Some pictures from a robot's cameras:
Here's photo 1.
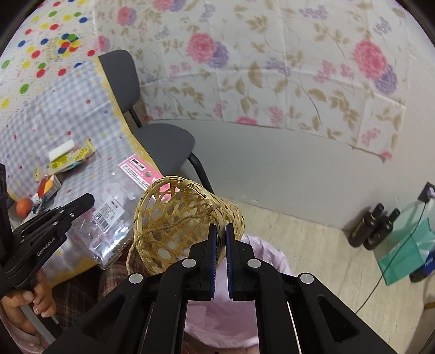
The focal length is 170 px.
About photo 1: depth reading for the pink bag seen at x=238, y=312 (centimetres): 36
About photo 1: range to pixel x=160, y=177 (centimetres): 32
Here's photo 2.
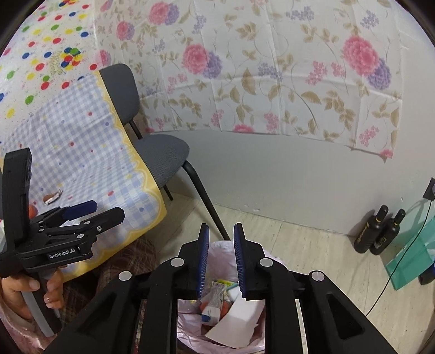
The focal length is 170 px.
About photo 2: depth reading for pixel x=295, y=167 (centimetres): 54
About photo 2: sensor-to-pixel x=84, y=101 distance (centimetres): 46
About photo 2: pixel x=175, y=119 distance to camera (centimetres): 68
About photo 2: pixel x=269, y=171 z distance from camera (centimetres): 61
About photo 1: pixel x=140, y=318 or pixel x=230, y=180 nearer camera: pixel x=140, y=318
